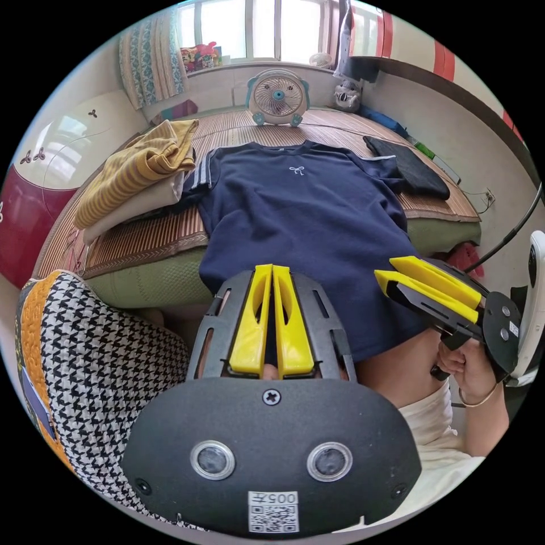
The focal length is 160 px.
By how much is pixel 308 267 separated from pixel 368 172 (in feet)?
1.30

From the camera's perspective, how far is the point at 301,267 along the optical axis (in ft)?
0.71

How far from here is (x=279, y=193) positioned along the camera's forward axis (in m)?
0.31

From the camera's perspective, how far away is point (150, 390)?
26.7cm

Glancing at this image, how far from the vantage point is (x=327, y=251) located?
0.766 feet

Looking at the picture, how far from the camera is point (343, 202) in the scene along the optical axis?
0.987ft

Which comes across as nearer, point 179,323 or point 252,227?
point 252,227

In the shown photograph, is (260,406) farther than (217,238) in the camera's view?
No

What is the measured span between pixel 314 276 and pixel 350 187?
282 millimetres

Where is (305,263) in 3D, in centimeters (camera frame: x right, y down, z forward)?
(4.5, -1.6, 22.2)

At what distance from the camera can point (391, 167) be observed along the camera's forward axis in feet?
1.08

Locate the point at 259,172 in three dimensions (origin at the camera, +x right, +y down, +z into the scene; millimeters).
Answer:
(-36, -252, 344)

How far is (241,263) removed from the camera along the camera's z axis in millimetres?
221

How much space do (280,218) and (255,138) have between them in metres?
0.44

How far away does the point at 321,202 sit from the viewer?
0.30m

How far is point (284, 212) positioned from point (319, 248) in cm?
10.4

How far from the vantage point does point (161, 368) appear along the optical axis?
0.34 meters

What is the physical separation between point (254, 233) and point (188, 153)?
24.4 cm

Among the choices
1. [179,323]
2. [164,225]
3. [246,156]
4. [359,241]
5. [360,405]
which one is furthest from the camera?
[179,323]

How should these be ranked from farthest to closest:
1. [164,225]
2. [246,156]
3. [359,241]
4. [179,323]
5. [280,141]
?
[179,323], [280,141], [246,156], [164,225], [359,241]

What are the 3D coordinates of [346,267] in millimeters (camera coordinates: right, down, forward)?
(104, -12, 216)

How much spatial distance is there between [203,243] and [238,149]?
0.34 meters

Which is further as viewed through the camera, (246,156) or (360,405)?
(246,156)
